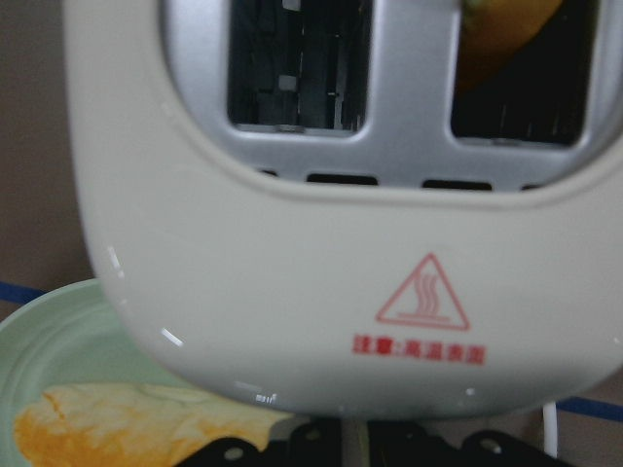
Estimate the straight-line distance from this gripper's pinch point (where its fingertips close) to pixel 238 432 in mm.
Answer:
82

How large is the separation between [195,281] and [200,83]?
0.036 metres

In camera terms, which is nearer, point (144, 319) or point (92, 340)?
point (144, 319)

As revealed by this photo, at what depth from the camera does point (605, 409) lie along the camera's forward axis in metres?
0.262

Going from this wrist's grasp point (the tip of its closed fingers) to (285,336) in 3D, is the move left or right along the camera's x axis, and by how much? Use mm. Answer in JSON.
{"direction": "left", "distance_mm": 17}

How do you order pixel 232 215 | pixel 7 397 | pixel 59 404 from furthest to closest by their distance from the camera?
pixel 7 397
pixel 59 404
pixel 232 215

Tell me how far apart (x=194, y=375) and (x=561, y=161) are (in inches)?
3.17

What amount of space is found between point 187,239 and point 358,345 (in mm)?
37

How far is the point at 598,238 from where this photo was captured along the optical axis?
0.274ft

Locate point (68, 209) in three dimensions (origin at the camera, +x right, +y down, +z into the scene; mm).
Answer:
(-126, -12, 233)

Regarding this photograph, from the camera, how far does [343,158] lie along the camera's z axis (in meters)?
0.083

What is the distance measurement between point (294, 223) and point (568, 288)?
0.173ft

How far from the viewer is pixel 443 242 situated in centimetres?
8.2

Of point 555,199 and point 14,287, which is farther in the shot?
point 14,287

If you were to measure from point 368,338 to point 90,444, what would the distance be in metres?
0.183

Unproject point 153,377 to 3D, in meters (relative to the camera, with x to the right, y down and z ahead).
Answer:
(-0.085, 0.077, 0.240)

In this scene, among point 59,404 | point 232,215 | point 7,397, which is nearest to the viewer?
point 232,215

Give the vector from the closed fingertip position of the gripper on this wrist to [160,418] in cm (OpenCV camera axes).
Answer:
(-8.4, 2.9, 5.2)

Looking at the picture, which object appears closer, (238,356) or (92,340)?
(238,356)

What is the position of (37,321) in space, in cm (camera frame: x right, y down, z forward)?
(-13.8, 4.4, 22.6)

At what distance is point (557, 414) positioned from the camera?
0.854ft

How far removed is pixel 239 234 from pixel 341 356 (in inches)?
1.16

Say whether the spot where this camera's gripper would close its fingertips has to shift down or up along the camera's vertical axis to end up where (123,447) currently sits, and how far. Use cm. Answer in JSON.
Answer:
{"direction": "down", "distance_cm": 3.9}

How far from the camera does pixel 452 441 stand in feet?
0.852

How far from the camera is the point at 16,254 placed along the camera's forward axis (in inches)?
9.25

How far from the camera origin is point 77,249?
0.236 metres

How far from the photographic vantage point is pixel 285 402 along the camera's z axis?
0.089 meters
